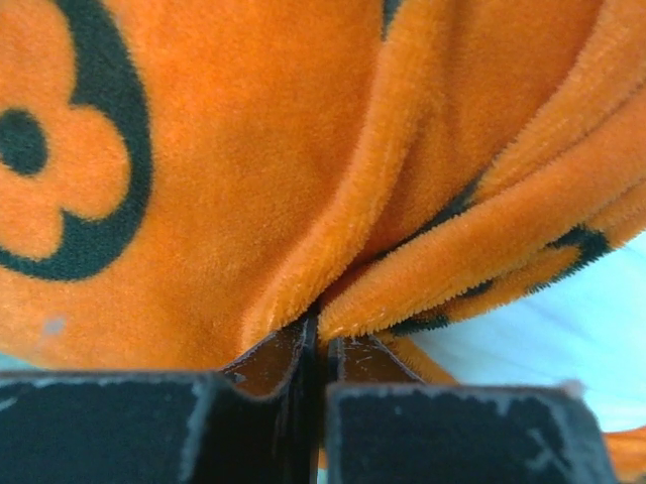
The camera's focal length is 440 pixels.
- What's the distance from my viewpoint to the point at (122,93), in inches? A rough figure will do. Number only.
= 5
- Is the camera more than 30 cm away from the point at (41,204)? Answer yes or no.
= no
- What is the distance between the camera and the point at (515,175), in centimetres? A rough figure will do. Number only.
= 10
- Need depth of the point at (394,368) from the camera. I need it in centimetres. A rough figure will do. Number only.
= 8
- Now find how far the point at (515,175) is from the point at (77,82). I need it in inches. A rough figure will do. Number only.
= 5
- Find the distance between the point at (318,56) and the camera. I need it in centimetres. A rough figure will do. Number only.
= 10
